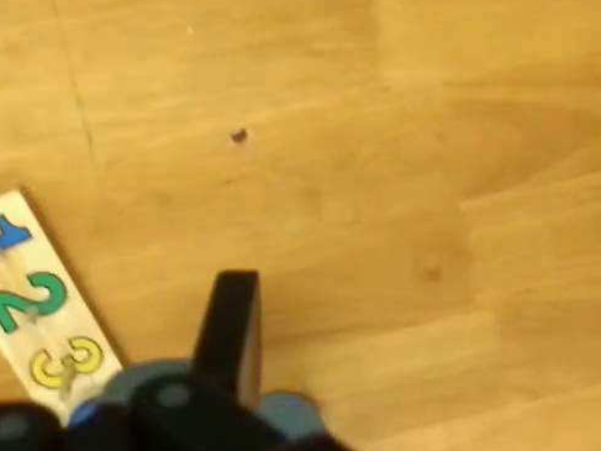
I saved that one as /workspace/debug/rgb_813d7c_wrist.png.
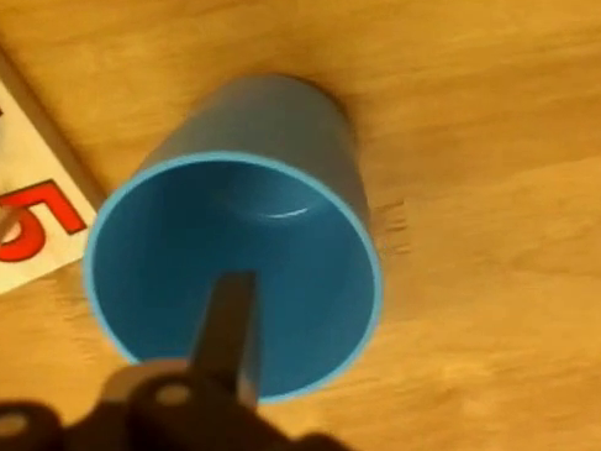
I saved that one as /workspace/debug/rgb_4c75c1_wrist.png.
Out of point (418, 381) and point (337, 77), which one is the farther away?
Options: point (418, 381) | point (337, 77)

point (418, 381)

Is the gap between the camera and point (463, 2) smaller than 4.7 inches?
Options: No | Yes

No

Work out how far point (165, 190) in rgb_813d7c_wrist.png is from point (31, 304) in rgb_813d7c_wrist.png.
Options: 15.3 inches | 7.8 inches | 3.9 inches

3.9 inches

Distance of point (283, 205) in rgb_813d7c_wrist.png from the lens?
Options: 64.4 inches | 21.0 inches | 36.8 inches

21.0 inches

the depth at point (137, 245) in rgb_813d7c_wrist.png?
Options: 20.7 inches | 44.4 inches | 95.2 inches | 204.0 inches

20.7 inches

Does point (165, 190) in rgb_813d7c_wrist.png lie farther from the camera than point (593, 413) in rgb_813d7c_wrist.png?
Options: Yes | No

No

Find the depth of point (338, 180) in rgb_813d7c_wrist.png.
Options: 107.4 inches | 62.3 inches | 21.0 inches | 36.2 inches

21.0 inches

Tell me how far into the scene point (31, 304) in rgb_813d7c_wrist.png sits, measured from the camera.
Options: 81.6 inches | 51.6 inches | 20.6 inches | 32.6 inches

20.6 inches

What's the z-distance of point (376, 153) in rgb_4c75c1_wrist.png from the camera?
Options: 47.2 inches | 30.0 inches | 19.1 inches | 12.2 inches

12.2 inches

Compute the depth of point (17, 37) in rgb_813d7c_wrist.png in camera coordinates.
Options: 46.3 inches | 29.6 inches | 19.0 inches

19.0 inches

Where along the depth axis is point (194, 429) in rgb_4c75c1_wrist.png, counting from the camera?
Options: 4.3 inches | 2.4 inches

4.3 inches

